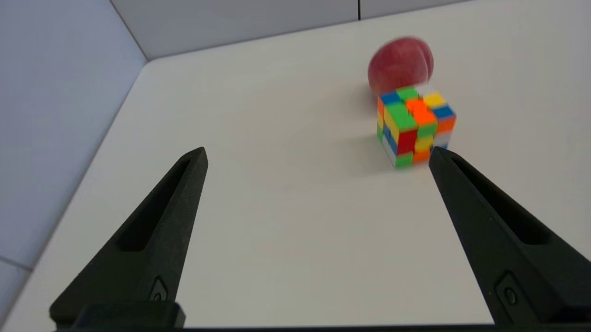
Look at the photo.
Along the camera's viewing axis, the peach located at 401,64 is 31.7 cm out.
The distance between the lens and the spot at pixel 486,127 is 32.7 cm.
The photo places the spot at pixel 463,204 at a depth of 9.7 cm.
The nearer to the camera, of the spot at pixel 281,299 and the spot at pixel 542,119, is the spot at pixel 281,299.
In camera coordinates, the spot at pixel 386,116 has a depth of 29.8 cm.
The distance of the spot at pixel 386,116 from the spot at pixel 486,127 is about 12.3 cm.
